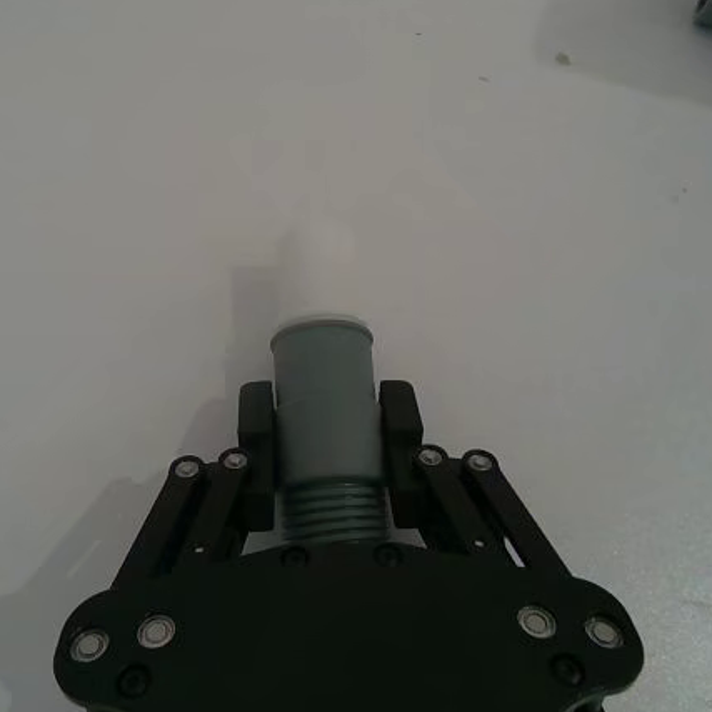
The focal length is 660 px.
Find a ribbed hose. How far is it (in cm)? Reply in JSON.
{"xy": [322, 511], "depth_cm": 15.0}
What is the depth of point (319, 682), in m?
0.092
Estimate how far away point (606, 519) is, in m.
0.173
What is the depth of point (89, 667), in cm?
9.7
